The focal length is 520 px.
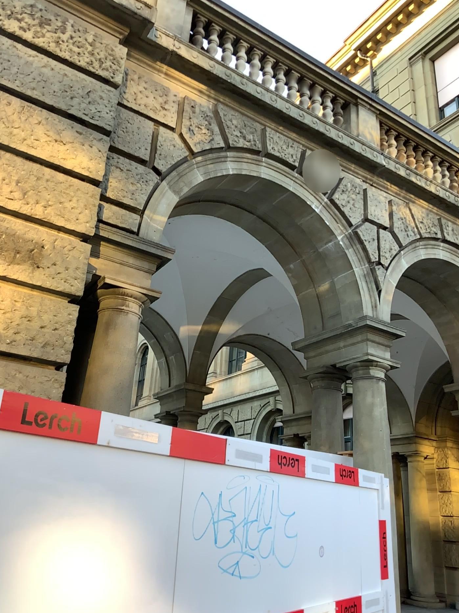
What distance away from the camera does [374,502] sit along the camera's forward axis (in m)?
4.93

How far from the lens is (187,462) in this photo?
2.90 meters

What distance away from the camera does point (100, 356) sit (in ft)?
13.7

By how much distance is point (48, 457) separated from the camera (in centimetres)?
217

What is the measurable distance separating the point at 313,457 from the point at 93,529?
2130 mm

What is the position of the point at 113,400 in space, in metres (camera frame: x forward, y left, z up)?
(4.09, 0.91, -0.73)

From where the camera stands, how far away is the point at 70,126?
426 cm

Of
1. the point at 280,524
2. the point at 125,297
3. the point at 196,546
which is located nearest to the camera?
the point at 196,546

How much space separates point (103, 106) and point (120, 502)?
3419 mm

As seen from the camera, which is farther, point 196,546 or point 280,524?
point 280,524

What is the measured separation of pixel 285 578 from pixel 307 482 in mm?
680

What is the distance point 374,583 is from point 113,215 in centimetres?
401

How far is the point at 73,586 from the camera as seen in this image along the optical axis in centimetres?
217

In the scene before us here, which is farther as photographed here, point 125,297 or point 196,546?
point 125,297

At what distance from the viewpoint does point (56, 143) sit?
162 inches

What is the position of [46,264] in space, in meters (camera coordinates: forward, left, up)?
(3.78, 1.32, 0.30)

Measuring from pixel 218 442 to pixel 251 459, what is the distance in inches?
15.7

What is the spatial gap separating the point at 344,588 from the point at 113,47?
5032 mm

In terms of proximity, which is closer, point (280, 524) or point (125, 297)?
point (280, 524)

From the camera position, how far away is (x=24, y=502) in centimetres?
205

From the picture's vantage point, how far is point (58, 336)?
370 centimetres

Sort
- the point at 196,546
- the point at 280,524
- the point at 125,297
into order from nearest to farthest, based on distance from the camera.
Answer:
the point at 196,546 → the point at 280,524 → the point at 125,297

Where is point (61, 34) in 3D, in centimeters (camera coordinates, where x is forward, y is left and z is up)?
(443, 143, 230)
